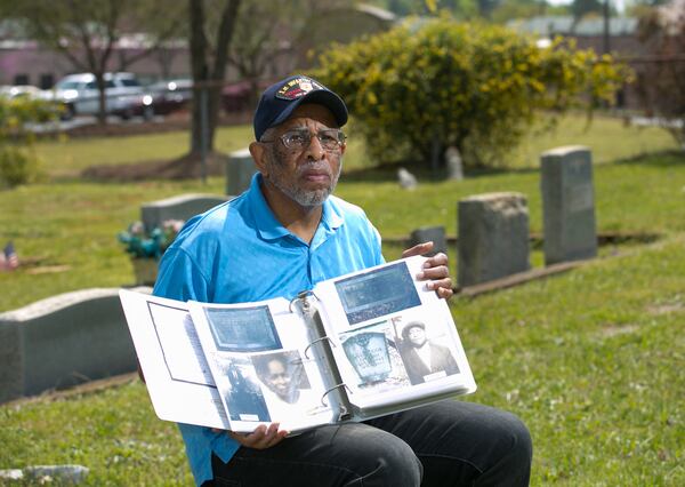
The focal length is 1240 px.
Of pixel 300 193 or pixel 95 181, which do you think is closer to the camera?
pixel 300 193

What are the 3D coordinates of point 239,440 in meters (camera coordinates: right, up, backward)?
(-0.27, -0.52, -3.29)

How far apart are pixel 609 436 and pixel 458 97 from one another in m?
14.6

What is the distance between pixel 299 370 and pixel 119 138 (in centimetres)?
3430

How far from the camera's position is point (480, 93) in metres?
19.9

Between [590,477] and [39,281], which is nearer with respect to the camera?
[590,477]

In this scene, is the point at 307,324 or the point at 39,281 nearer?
the point at 307,324

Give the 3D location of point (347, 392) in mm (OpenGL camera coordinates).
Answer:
(14, -402, -3340)

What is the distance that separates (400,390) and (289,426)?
12.6 inches

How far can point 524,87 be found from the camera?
784 inches

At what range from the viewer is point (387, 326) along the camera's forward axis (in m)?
3.44

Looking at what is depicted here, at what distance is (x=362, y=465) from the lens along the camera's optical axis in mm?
3291

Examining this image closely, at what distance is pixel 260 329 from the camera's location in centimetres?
338

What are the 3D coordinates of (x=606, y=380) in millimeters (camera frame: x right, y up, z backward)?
(1409, -727, -6602)

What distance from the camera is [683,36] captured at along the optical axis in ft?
70.4

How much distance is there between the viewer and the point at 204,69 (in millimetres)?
24859

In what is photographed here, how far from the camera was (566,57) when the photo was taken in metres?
20.0

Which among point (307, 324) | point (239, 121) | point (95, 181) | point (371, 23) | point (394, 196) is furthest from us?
point (371, 23)

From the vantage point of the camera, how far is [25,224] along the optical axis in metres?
16.2

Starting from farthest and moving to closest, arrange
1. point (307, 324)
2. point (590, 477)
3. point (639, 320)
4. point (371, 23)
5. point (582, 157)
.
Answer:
1. point (371, 23)
2. point (582, 157)
3. point (639, 320)
4. point (590, 477)
5. point (307, 324)

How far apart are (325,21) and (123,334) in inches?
1797

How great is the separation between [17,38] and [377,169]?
3800cm

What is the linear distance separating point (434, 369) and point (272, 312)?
47 cm
